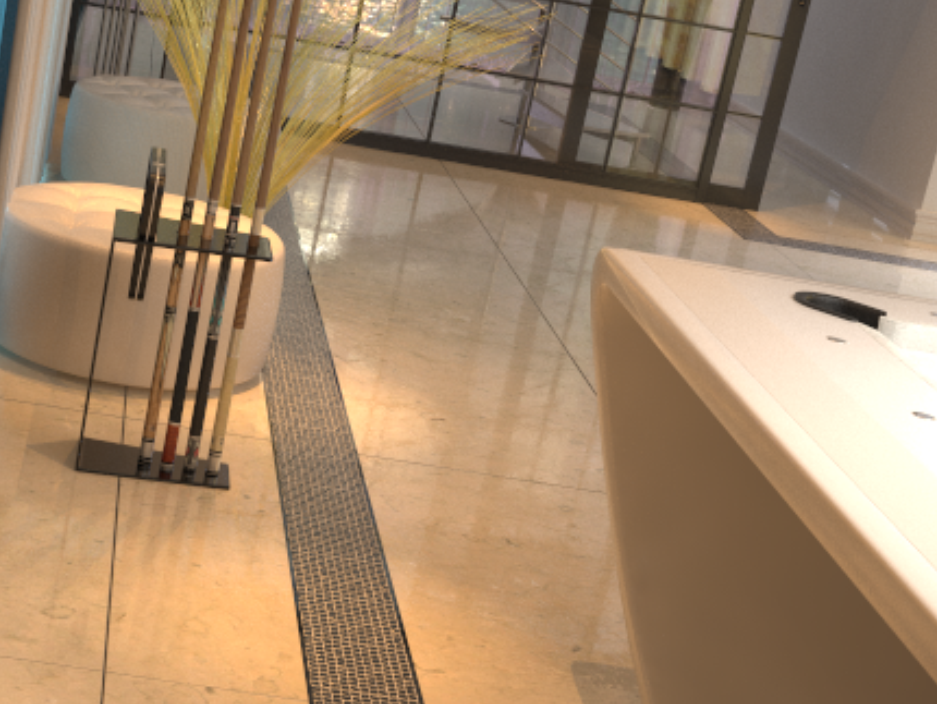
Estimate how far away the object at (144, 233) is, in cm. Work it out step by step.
Endpoints: (161, 147), (135, 299)
Actual size ≈ 31.4 cm
Apparent size = √((161 - 135)² + (299 - 147)²) = 154 px
Focal length ≈ 1930 px
Depth = focal length × actual size / apparent size = 1930 × 31.4 / 154 = 393.5 cm
